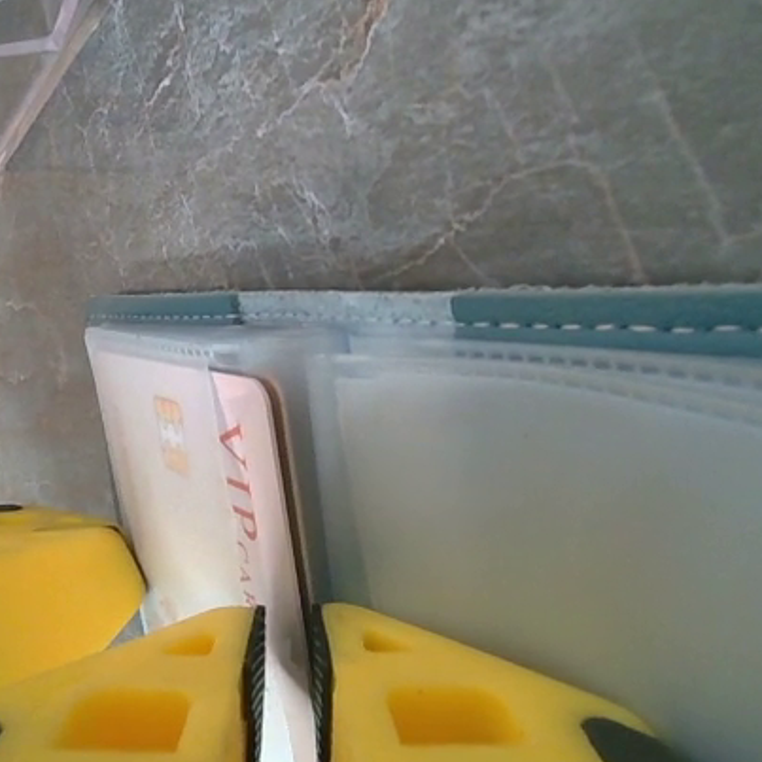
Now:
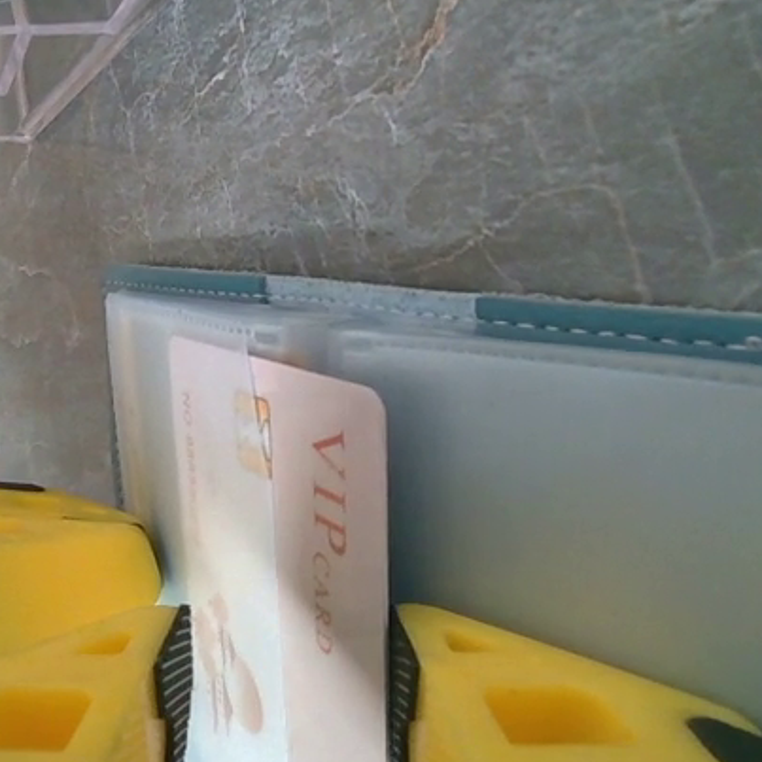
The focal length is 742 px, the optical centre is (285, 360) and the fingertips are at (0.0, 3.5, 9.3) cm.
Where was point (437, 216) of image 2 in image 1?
[403, 213]
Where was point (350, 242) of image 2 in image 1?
[315, 251]
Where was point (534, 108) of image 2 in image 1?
[494, 77]
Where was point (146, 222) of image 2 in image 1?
[114, 246]
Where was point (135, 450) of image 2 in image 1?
[125, 491]
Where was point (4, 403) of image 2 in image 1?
[9, 442]
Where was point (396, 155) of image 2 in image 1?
[351, 149]
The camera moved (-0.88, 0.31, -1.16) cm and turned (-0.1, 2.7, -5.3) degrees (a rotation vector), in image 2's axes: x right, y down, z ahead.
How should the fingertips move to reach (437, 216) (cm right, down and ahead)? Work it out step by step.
In image 1: (403, 213)
Lens distortion: small
With the camera's turn undone = (403, 213) rotated by (0.1, -2.7, 5.3) degrees = (380, 223)
Parallax in x = 380 - 437 = -57 px
Pixels from centre = 380 - 285 = 95 px
Depth = (focal length · move right - pixels from centre · move ahead) / parallax = (742 · (-0.88) - 95 · (-1.16)) / (-57) = (-652.96 - (-110.2)) / (-57) = -542.76 / (-57) = 9.5 cm
Right of the camera = (x - centre x) · depth / focal length = (437 - 285) · 9.5 / 742 = 1.9 cm
Down from the camera = (y - centre y) · depth / focal length = (216 - 360) · 9.5 / 742 = -1.8 cm
Offset = (right, down, depth) - fingertips = (1.9, -1.8, 9.5) - (0.0, 3.5, 9.3) = (1.9, -5.3, 0.2) cm
Between the fingers? no
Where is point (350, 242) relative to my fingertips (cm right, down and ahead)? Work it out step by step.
In image 1: (315, 251)
Lens distortion: small
With the camera's turn undone = (315, 251) rotated by (0.1, -2.7, 5.3) degrees = (290, 251)
Parallax in x = 290 - 350 = -60 px
Pixels from centre = 290 - 285 = 5 px
Depth = (focal length · move right - pixels from centre · move ahead) / parallax = (742 · (-0.88) - 5 · (-1.16)) / (-60) = (-652.96 - (-5.8)) / (-60) = -647.16 / (-60) = 10.8 cm
Right of the camera = (x - centre x) · depth / focal length = (350 - 285) · 10.8 / 742 = 0.9 cm
Down from the camera = (y - centre y) · depth / focal length = (242 - 360) · 10.8 / 742 = -1.7 cm
Offset = (right, down, depth) - fingertips = (0.9, -1.7, 10.8) - (0.0, 3.5, 9.3) = (0.9, -5.2, 1.5) cm
Between the fingers? no
